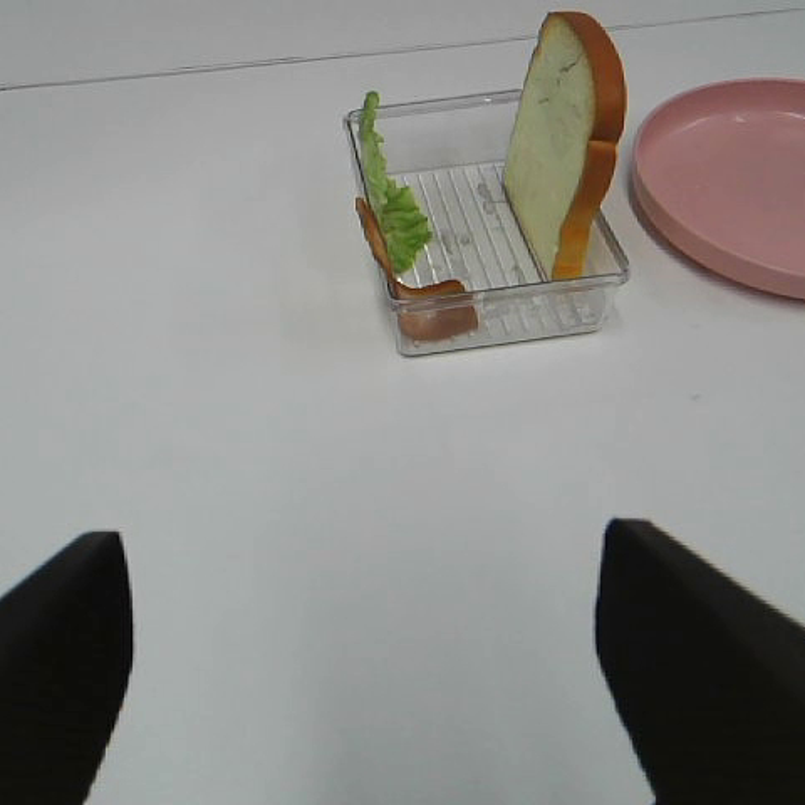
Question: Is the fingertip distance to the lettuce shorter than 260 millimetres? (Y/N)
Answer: N

